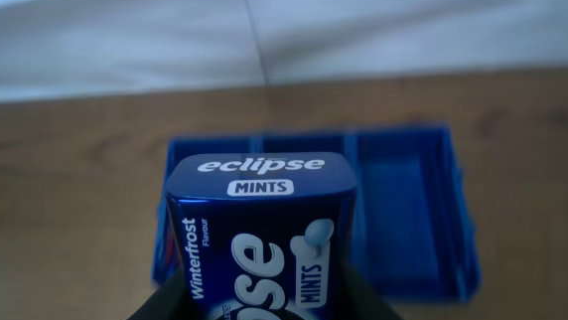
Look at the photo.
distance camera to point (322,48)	0.398 meters.
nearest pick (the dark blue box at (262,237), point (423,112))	The dark blue box at (262,237).
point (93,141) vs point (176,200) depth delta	0.409 meters.
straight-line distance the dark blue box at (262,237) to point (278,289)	0.013 meters.
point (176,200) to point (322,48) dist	0.373 meters.
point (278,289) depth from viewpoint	0.067 meters.
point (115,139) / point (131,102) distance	0.064 meters.
